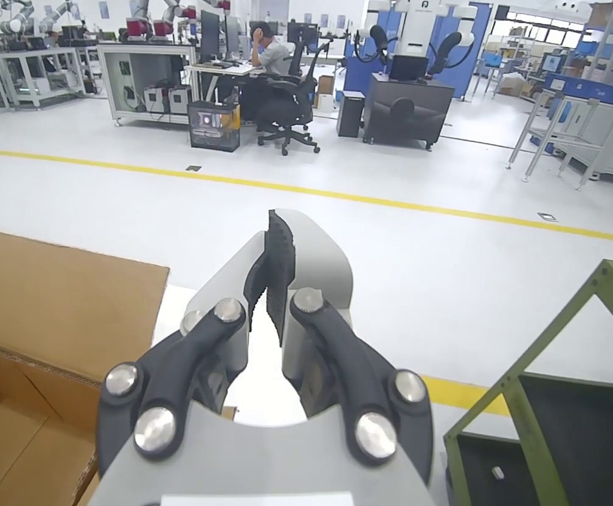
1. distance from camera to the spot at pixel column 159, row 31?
119.4 in.
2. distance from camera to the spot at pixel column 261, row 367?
18.7 in.
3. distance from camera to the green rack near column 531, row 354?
25.1 in.
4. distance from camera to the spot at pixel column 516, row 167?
126.3 in.
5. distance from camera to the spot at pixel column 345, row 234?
73.1 in.
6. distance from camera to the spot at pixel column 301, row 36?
121.1 in.
